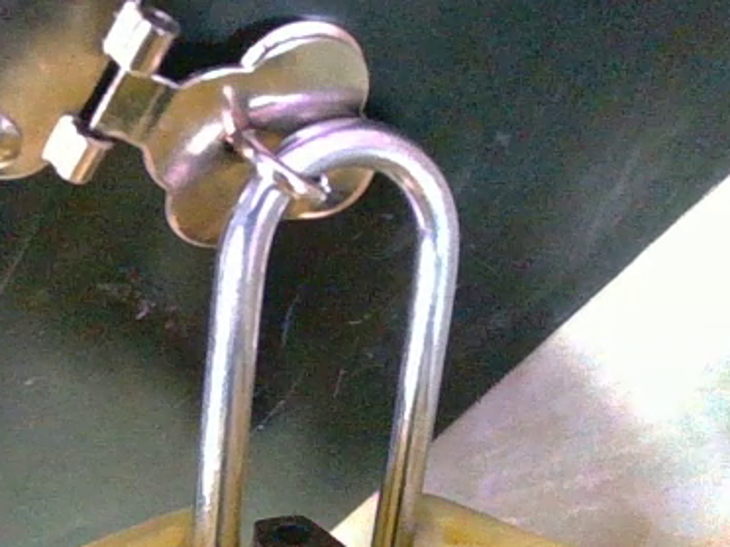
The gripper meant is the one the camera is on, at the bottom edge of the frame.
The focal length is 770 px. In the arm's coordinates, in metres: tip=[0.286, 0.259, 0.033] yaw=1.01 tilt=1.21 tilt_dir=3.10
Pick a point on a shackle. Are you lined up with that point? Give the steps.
Shackle: at (338, 144)
Going straight down, the gripper lands at: (316, 543)
Gap right in the picture ≈ 0.035 m
Gap up in the picture ≈ 0.028 m
Picture right, in the arm's axes = (cos(yaw), sin(yaw)) = (cos(1.01), sin(1.01)) = (0.532, 0.847)
Picture up, in the arm's axes = (-sin(yaw), cos(yaw)) = (-0.847, 0.532)
Move = gap right × picture right + gap up × picture up = 0.035 × (0.532, 0.847) + 0.028 × (-0.847, 0.532) = (-0.005, 0.045) m
Target = tip + move = (0.286, 0.259) + (-0.005, 0.045) = (0.281, 0.304) m
Distance to move = √((-0.005)² + 0.045²) = 0.045 m
Lined up (within 0.02 m)? 0.045 ≥ 0.02, so no
